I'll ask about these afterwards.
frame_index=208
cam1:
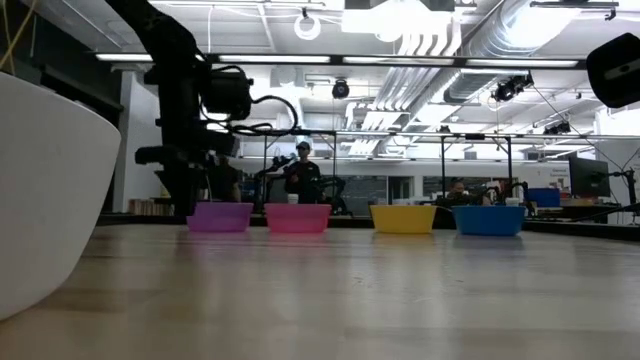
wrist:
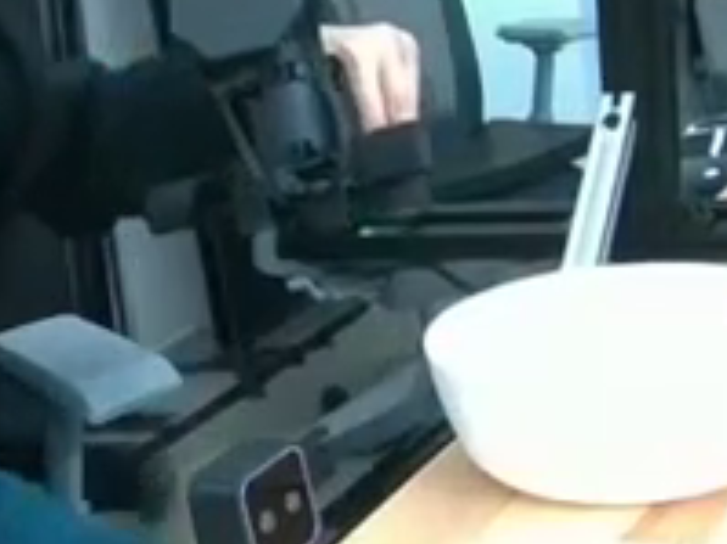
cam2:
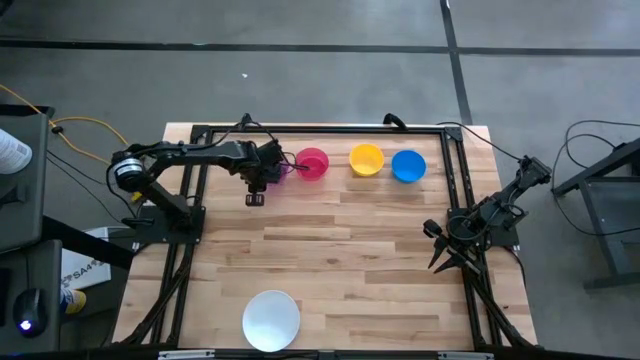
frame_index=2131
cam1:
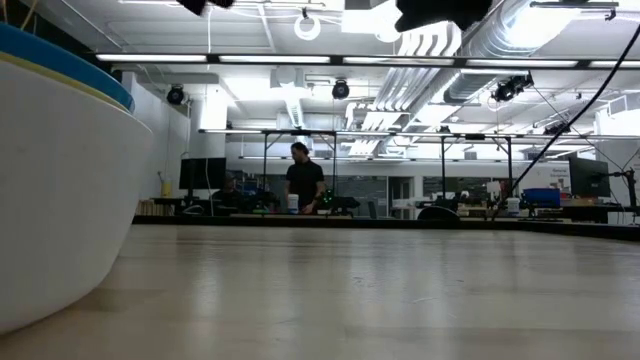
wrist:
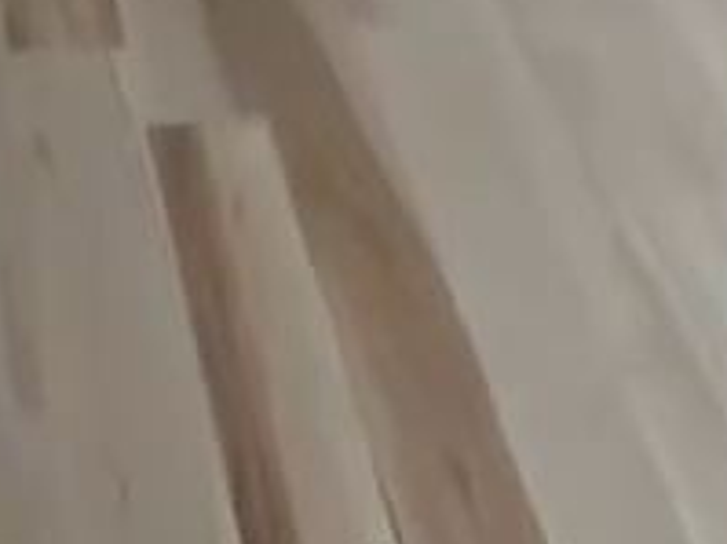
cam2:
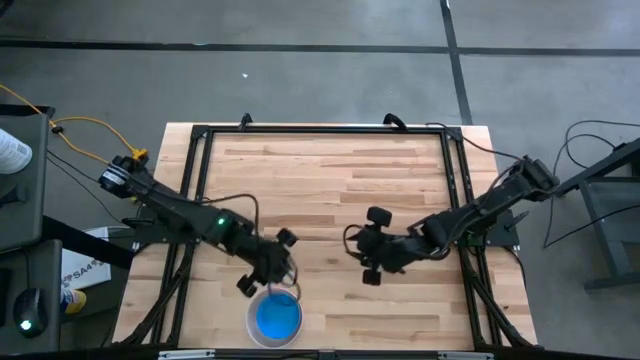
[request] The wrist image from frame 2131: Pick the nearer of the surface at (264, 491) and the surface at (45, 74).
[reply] the surface at (264, 491)
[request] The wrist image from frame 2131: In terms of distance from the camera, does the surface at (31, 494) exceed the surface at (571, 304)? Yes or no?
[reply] no
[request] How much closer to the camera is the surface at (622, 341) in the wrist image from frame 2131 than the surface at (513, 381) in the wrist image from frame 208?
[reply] 84 millimetres
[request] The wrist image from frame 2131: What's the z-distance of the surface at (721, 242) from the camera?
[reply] approximately 452 millimetres
